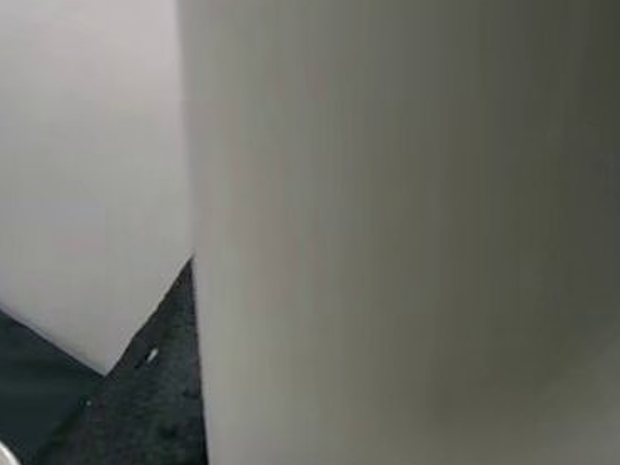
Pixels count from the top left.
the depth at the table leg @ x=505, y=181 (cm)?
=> roughly 4.6 cm
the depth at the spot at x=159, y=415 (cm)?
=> roughly 7.0 cm
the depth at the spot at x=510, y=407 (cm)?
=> roughly 5.5 cm
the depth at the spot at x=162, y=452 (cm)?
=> roughly 6.8 cm
